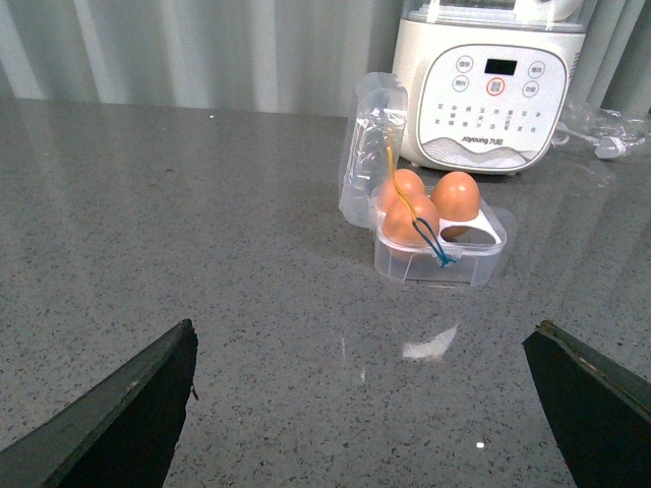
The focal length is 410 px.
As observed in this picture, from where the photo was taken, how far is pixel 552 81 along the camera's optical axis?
0.427 m

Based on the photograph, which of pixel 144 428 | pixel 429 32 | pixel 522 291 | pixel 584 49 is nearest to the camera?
pixel 144 428

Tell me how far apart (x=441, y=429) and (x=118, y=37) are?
2.535 ft

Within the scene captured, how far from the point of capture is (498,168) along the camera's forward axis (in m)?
0.479

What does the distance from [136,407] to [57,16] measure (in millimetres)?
830

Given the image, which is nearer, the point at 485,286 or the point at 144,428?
the point at 144,428

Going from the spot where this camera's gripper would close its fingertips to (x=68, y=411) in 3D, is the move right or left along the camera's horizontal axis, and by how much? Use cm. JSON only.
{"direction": "left", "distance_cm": 5.2}

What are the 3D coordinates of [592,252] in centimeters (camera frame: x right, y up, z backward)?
(24.9, -0.2, -37.4)

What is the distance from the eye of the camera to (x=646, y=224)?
43.2cm

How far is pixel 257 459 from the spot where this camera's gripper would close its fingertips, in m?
0.127

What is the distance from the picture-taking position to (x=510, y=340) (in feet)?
0.886

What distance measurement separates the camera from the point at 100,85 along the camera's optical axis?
725mm

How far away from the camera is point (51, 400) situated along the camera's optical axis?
21.4 cm

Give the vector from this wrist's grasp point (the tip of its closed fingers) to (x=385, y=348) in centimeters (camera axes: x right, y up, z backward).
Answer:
(2.9, -4.1, -15.6)

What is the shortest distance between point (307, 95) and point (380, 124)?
1.695 feet

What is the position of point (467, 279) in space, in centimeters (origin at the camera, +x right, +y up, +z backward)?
(11.1, -2.3, -31.8)

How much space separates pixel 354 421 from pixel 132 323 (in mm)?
156

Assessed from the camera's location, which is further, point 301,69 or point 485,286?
point 301,69

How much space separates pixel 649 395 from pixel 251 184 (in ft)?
1.402

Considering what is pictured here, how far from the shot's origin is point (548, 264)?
353 millimetres

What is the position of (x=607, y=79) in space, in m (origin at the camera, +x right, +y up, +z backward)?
(0.475, 0.287, -0.676)

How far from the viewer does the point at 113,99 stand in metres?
0.738

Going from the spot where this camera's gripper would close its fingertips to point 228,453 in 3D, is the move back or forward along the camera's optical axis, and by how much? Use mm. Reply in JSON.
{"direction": "forward", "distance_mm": 93}

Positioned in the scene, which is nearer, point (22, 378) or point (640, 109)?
point (22, 378)

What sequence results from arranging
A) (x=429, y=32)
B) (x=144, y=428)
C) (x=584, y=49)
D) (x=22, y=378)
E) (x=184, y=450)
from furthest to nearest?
(x=584, y=49) > (x=429, y=32) > (x=22, y=378) > (x=184, y=450) > (x=144, y=428)

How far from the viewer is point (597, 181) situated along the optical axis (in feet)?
1.744

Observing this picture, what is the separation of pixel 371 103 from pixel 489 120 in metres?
0.251
